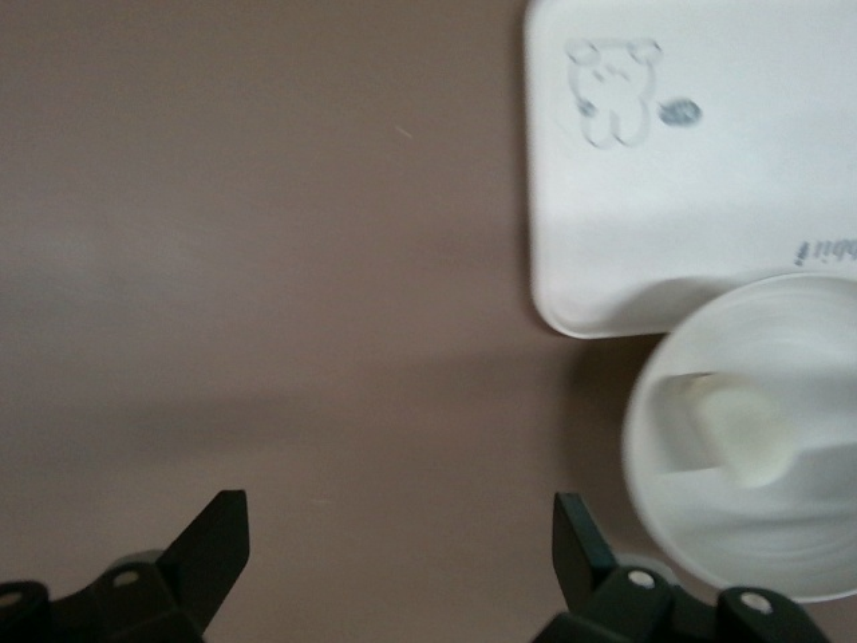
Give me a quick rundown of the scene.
A plain brownish surface fills most of the view, with two black gripper fingers at the bottom edge. On the right are a white tray-like item with a printed bear and some lettering, and a round white dish holding a blurry off-white piece. Both run off the right side of the frame.

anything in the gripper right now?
No, nothing between the jaws

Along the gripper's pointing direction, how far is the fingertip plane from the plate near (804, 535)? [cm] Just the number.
18.9

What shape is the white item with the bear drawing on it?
It looks rectangular with rounded corners, though it runs out of frame.

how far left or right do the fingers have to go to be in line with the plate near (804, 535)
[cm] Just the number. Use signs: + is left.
-27.1

